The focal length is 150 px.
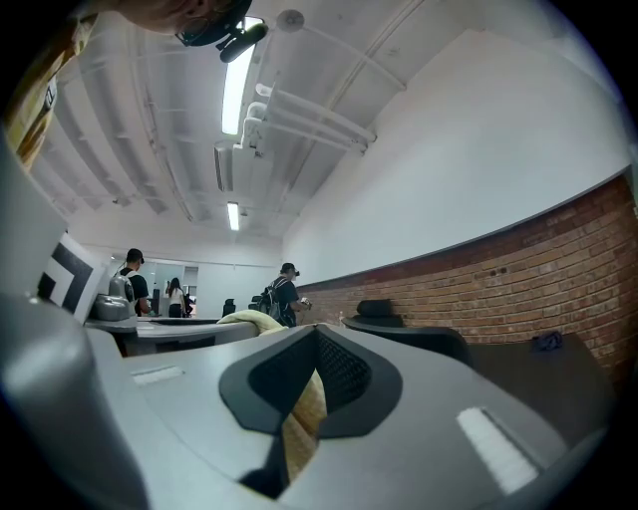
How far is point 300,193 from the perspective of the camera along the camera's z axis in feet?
9.351

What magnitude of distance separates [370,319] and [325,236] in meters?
1.404

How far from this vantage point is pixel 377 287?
1515 mm

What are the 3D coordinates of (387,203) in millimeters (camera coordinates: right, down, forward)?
(645, -462, 1329)

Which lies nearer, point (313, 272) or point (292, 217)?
point (313, 272)

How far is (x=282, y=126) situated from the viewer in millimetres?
1209

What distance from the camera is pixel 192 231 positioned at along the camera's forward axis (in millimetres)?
3663

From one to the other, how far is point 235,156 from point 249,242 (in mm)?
3120

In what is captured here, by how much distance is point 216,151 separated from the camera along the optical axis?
1437 mm

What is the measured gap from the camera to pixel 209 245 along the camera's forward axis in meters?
3.790

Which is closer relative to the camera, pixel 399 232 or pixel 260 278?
pixel 399 232

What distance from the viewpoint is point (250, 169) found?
1.732 metres

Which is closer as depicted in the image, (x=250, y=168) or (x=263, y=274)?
(x=250, y=168)

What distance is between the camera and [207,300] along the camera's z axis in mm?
3402

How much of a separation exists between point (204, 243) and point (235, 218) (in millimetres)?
1741

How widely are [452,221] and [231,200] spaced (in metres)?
3.926

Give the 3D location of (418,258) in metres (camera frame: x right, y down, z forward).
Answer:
(0.830, 0.054, 1.137)
